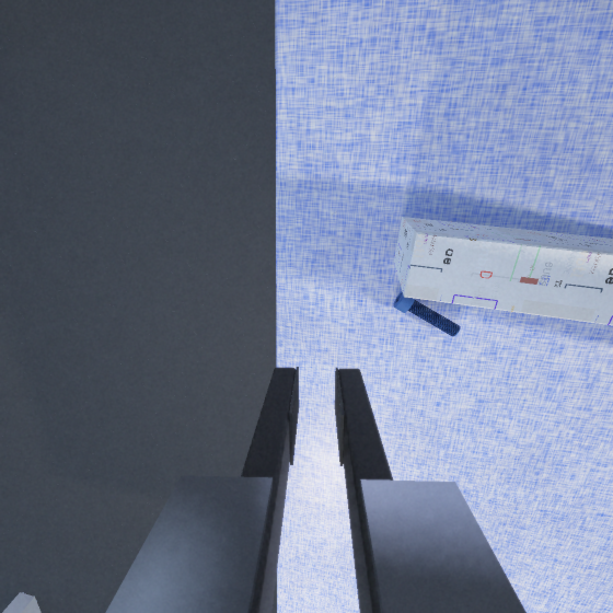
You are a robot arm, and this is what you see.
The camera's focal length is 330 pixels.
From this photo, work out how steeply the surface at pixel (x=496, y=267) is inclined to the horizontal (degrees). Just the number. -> 0
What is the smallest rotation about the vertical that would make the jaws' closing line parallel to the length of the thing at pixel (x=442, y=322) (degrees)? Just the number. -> 29
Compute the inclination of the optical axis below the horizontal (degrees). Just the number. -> 67
